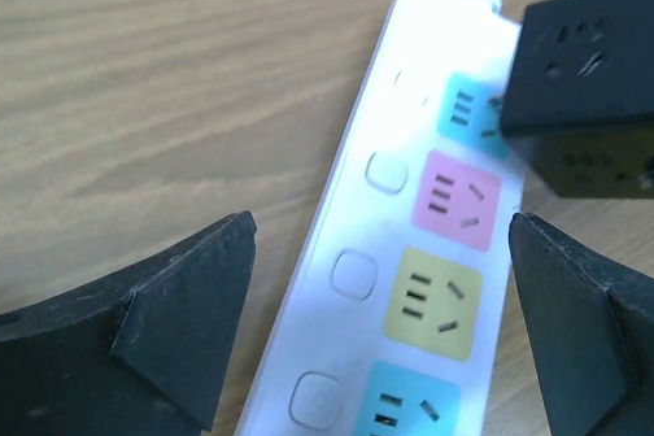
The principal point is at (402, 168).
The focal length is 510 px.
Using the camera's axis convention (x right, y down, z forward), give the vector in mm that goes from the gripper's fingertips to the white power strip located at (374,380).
(-3, 54, 18)
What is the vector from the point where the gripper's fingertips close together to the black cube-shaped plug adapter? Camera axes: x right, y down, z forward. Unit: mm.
(70, -40, 2)
